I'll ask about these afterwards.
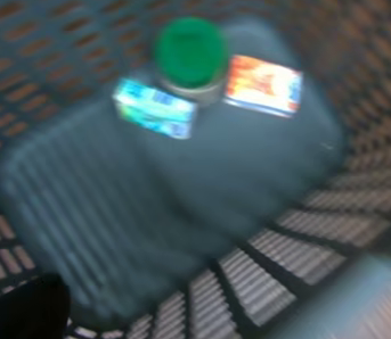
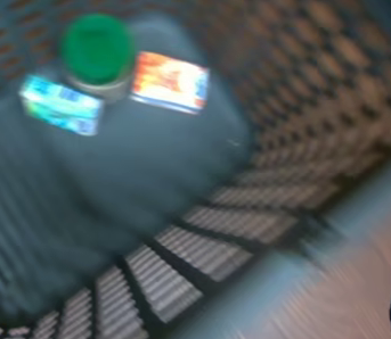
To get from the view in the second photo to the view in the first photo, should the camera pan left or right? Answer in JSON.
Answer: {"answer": "left"}
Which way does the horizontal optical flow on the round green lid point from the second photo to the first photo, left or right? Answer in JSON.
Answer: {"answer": "right"}
